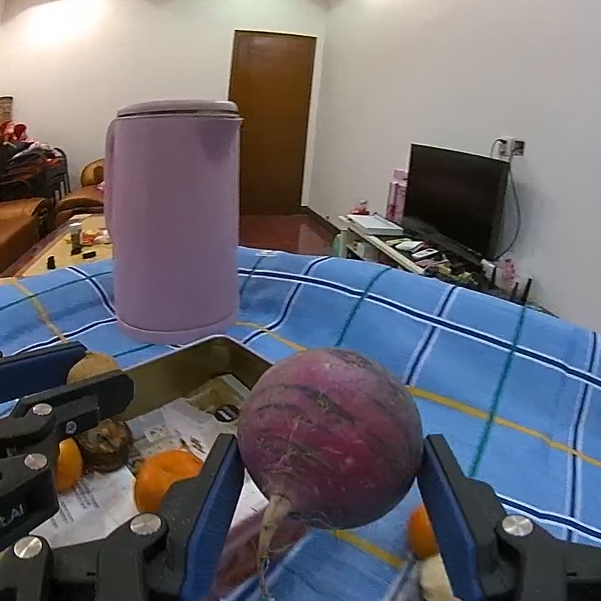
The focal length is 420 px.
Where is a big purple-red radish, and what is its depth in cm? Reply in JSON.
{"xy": [328, 431], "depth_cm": 9.5}
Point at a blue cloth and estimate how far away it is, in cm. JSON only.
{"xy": [588, 440], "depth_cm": 29.4}
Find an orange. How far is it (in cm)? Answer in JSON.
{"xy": [167, 467], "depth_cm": 19.9}
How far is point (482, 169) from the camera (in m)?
1.628
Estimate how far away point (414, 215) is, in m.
2.192
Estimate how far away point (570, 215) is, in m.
1.374
